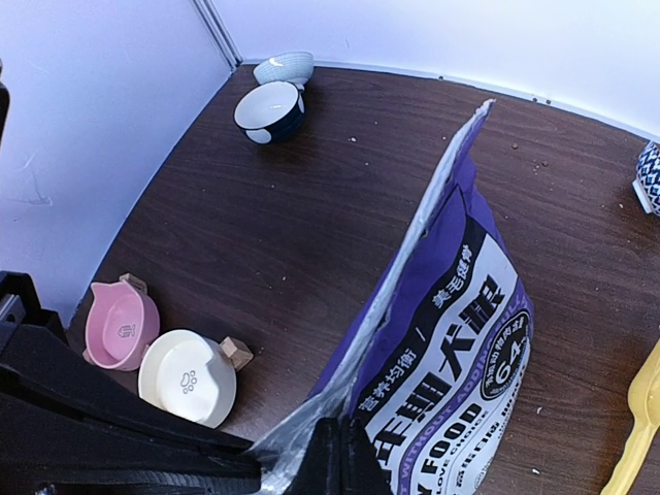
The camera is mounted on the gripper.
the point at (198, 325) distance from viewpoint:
0.446 m
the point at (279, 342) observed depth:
0.410 m
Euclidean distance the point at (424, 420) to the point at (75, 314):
0.680 m
